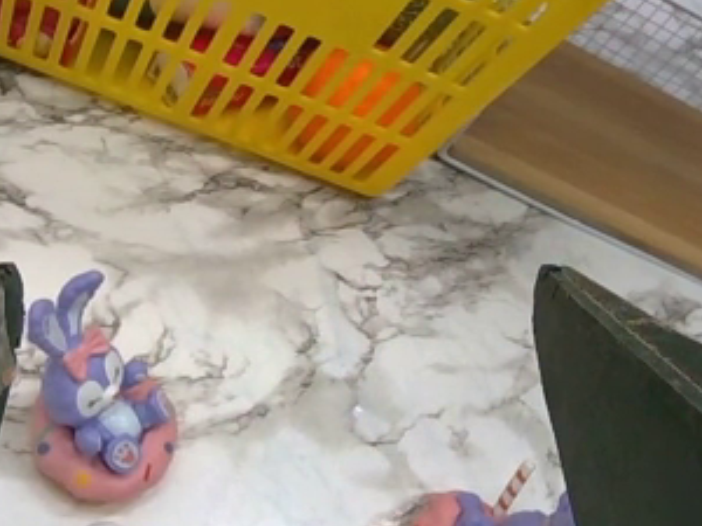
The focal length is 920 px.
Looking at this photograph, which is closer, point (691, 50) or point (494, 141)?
point (494, 141)

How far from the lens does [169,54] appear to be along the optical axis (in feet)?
1.50

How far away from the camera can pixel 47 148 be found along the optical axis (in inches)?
18.40

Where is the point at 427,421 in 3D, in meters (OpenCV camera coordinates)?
(0.039, 0.082, 0.488)

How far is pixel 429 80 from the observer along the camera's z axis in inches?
17.89

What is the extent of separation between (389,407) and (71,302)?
0.19 meters

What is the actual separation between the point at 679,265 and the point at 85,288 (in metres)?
0.45

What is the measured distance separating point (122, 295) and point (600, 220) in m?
0.34

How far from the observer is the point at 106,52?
47.2 cm

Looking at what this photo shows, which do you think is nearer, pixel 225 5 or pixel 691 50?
pixel 225 5

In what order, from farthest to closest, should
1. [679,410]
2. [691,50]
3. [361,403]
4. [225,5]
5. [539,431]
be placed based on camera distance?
[691,50] → [539,431] → [361,403] → [225,5] → [679,410]

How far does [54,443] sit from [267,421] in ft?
0.36

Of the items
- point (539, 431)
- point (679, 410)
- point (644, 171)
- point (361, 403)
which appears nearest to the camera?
point (679, 410)

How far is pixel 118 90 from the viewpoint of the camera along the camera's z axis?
487mm

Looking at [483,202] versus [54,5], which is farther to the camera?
[483,202]

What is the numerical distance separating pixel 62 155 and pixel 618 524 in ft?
1.34

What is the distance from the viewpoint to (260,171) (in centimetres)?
52.8

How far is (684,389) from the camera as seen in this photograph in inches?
3.75

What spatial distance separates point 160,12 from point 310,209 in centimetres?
14.9

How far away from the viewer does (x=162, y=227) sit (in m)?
0.47

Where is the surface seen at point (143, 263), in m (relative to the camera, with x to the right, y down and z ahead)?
(-0.104, 0.000, 0.459)

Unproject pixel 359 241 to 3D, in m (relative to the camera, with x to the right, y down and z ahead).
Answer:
(0.004, -0.013, 0.534)

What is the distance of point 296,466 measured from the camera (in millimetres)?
439
